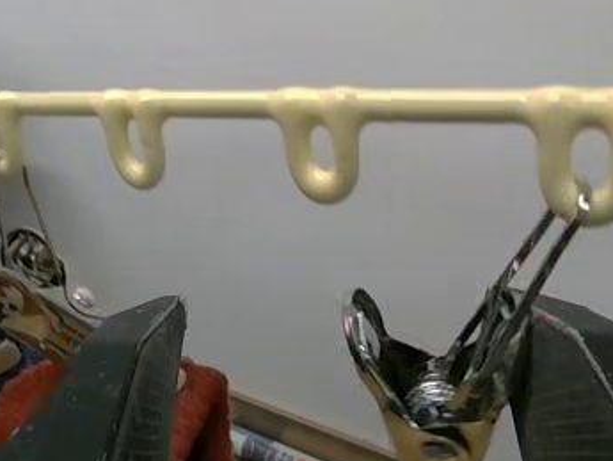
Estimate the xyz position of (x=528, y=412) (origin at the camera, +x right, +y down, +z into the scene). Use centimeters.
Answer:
(2.9, 2.4, 9.3)

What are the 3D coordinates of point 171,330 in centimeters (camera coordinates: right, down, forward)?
(-2.0, 1.4, 10.0)

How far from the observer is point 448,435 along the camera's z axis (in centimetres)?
9.5

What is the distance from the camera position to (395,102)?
0.286 feet

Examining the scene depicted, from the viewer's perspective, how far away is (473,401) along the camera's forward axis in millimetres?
94

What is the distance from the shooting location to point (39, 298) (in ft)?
0.44

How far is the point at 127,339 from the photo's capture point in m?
0.08

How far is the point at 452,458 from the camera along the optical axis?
97mm

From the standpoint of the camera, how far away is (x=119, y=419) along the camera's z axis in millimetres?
70

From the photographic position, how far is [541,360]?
90 mm

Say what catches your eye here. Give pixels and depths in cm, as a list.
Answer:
- free clip [437,403]: 9.6 cm
